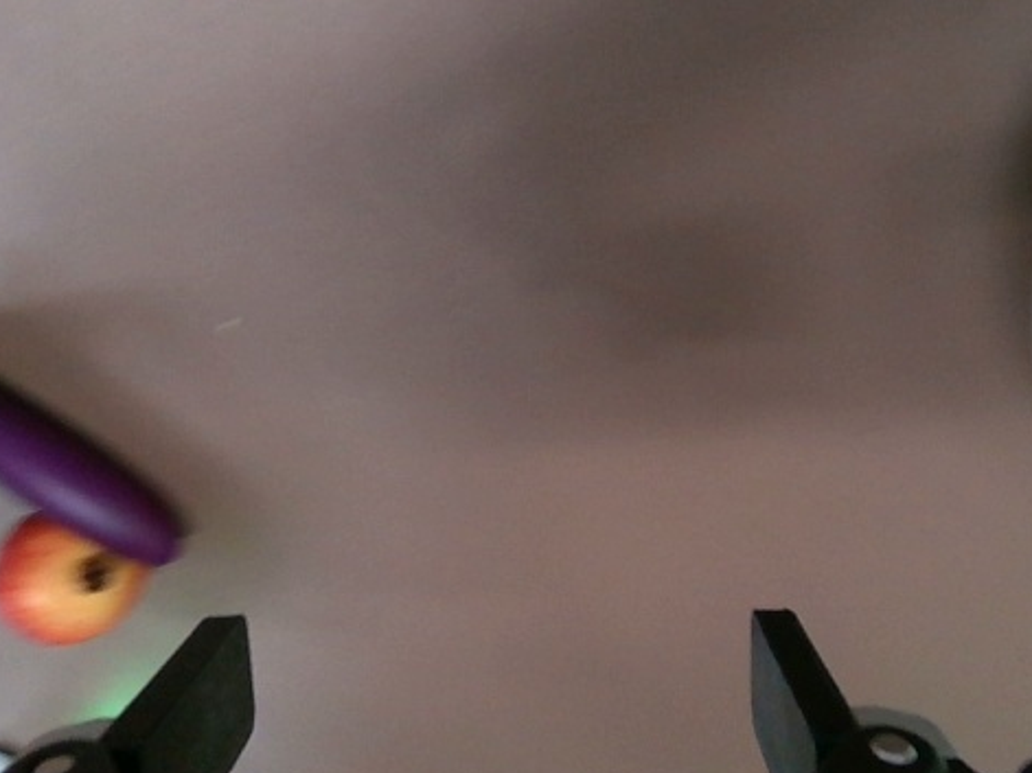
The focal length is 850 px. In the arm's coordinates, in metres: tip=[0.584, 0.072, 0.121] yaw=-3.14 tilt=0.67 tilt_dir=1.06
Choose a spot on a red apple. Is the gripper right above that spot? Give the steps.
Red apple: at (58, 587)
Going straight down, the gripper lands at: (663, 273)
Gap right in the picture ~ -0.293 m
Gap up in the picture ~ -0.242 m
Picture right, in the arm's axes = (cos(yaw), sin(yaw)) = (cos(-3.14), sin(-3.14)) = (-1.000, -0.002)
Picture up, in the arm's axes = (-sin(yaw), cos(yaw)) = (0.002, -1.000)
Move = gap right * picture right + gap up * picture up = -0.293 * (-1.000, -0.002) + (-0.242) * (0.002, -1.000) = (0.293, 0.243) m
Goal = tip + move = (0.584, 0.072) + (0.293, 0.243) = (0.877, 0.315) m
Distance to move = sqrt(0.293**2 + 0.243**2) = 0.381 m
Lined up (within 0.02 m)? 0.381 >= 0.02, so no
